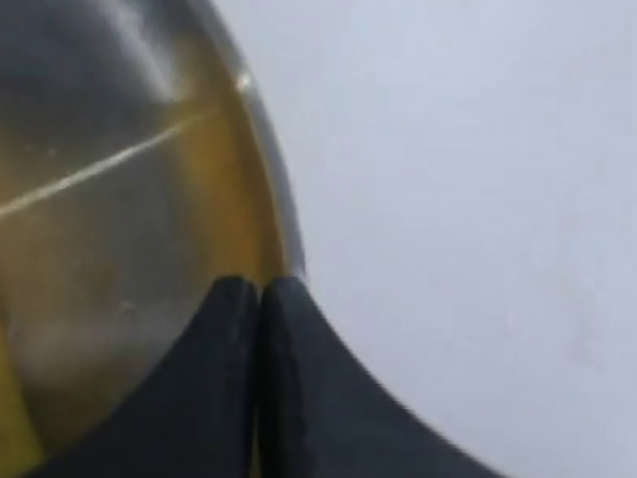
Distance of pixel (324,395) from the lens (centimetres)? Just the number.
8.4
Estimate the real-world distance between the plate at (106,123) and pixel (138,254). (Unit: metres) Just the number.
0.029
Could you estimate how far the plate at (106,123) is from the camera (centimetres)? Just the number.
16.0
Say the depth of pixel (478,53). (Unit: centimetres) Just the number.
16.7
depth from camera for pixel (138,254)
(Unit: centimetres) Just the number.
15.5
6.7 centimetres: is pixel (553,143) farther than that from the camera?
Yes
